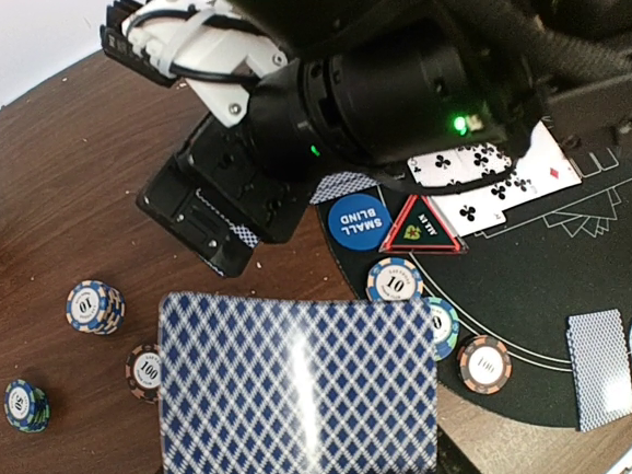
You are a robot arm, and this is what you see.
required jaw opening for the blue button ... 4.7 cm
